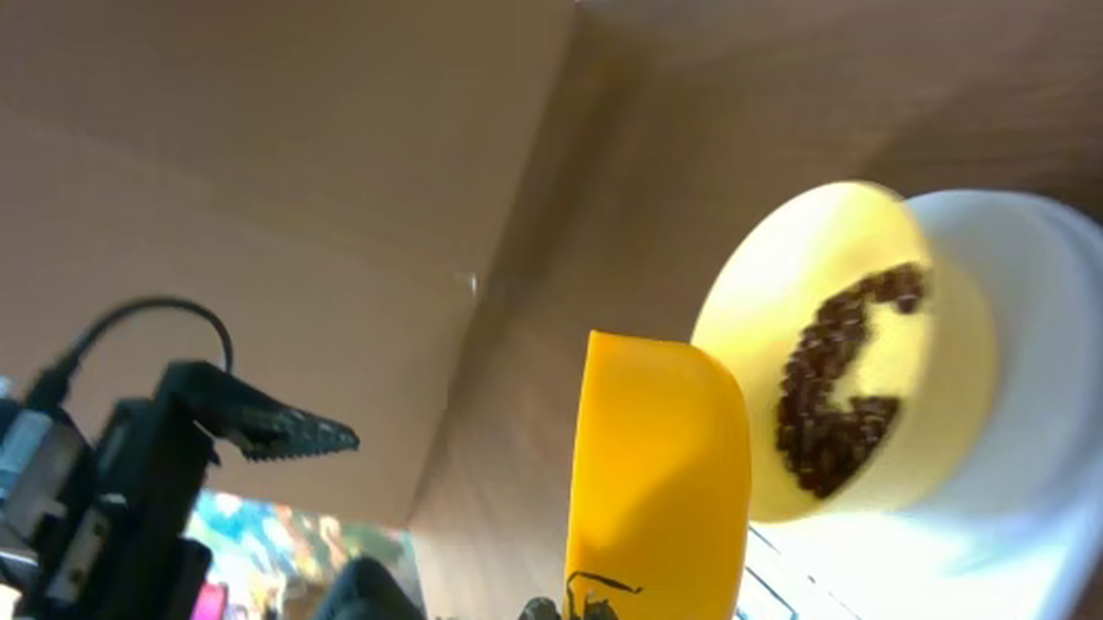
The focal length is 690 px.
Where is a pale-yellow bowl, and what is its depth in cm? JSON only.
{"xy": [842, 233], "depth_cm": 25.3}
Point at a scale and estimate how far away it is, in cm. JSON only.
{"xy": [908, 606], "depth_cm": 23.9}
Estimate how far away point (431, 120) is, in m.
0.933
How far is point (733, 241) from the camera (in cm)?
44.5
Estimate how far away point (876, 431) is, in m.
0.242
